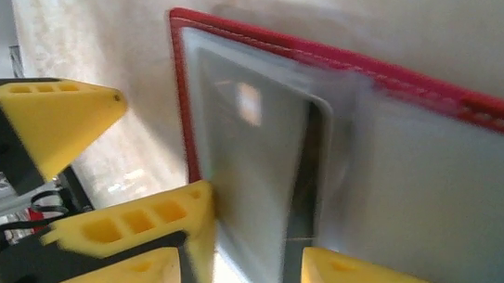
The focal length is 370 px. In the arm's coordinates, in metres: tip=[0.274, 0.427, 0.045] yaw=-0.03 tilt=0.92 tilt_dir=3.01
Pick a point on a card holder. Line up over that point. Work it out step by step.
Card holder: pixel (355, 155)
Where the gripper would land: (292, 236)
Error right in the image ≈ 0.011 m
Error up in the image ≈ 0.027 m
Image right, in the arm's axes = (cos(yaw), sin(yaw)) = (cos(-0.03), sin(-0.03)) = (1.000, -0.030)
Image up, in the arm's axes = (-sin(yaw), cos(yaw)) = (0.030, 1.000)
Move = error right × image right + error up × image up = 0.011 × (1.000, -0.030) + 0.027 × (0.030, 1.000) = (0.012, 0.027) m
Target = tip + move = (0.274, 0.427) + (0.012, 0.027) = (0.286, 0.454) m
Distance to move = √(0.012² + 0.027²) = 0.030 m
Lined up already (within 0.02 m)? 0.030 ≥ 0.02, so no
